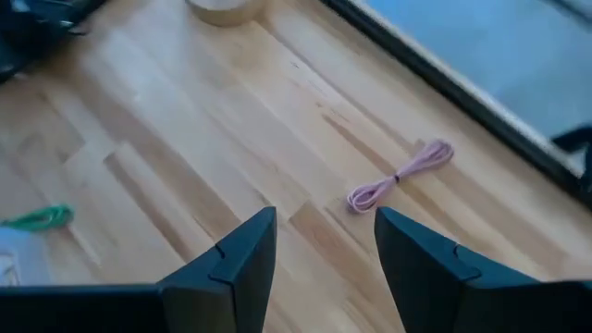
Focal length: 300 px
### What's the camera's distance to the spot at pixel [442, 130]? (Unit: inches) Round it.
16 in

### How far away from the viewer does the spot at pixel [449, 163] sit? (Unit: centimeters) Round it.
40 cm

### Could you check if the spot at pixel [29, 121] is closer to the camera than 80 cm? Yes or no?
yes

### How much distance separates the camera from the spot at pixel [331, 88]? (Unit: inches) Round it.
17 in

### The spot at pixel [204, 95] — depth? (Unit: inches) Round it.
18 in

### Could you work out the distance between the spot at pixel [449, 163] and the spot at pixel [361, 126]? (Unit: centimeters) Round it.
13 cm

